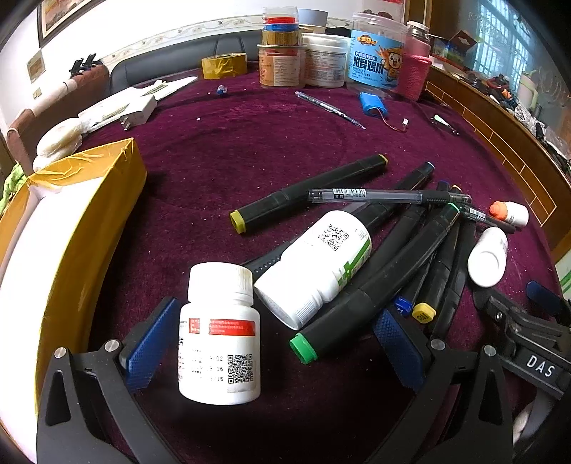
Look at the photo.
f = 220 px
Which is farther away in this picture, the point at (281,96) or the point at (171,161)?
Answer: point at (281,96)
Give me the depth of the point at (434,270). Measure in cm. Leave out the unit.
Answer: 10.4
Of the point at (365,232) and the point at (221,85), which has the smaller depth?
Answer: point at (365,232)
